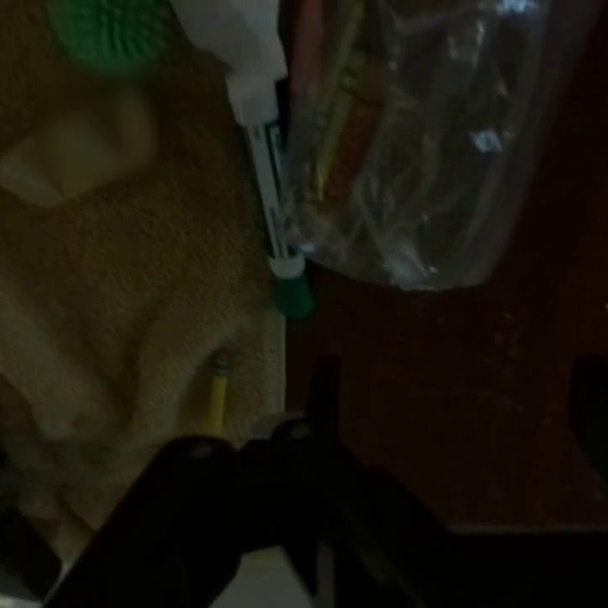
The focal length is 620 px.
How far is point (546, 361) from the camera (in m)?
0.33
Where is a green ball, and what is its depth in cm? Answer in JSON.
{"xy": [111, 30], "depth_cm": 19.9}
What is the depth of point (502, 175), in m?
0.24
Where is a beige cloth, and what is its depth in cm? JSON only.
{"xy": [100, 288], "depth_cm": 28.5}
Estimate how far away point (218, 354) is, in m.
0.32
